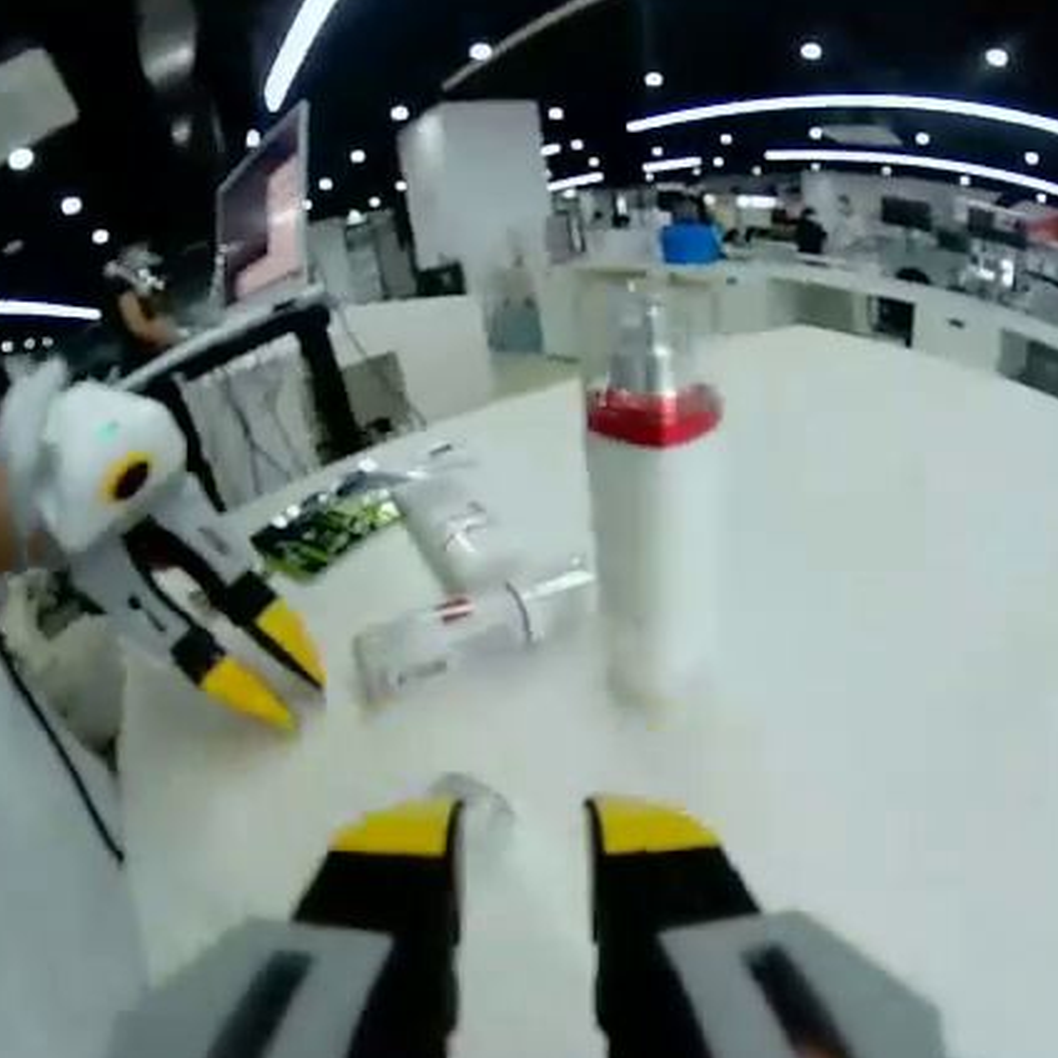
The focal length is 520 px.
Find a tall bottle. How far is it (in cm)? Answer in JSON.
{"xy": [652, 407], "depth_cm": 14.8}
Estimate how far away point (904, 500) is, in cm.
31.3
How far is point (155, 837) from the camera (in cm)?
18.0
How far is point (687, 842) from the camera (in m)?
0.083
